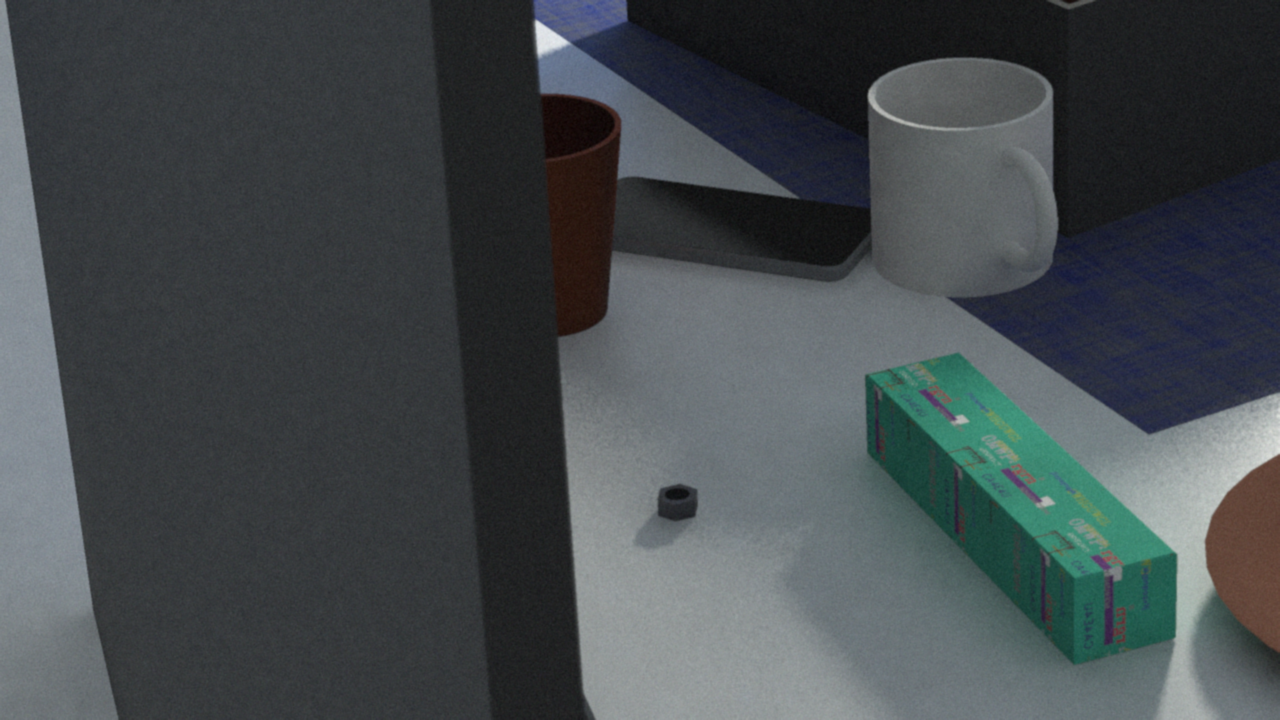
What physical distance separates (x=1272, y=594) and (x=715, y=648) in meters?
0.22

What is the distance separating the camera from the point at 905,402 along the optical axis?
5.009 ft

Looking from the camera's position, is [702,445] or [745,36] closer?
[702,445]

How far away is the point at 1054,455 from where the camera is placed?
1.48 metres

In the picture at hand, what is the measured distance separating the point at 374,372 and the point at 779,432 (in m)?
0.76

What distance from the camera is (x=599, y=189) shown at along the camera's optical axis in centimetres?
165.6

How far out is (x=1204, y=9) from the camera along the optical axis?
5.745ft

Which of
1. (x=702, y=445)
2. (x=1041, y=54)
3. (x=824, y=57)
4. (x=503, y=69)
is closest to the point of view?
(x=503, y=69)

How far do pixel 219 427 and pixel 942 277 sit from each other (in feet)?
1.59

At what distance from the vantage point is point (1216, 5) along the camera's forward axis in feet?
5.76

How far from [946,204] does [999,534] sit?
0.888 ft

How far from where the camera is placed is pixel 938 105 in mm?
1746

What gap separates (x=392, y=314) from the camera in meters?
0.80

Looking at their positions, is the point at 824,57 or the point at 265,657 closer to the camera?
the point at 265,657

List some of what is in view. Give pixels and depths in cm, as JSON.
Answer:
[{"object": "nut", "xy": [677, 502], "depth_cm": 152.4}, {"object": "box", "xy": [1022, 508], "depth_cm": 144.1}]

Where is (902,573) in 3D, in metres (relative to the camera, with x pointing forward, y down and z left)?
(1.479, 0.088, -0.108)

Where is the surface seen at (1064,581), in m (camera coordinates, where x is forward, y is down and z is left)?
(1.400, 0.086, -0.166)

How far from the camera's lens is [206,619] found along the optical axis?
1.56m
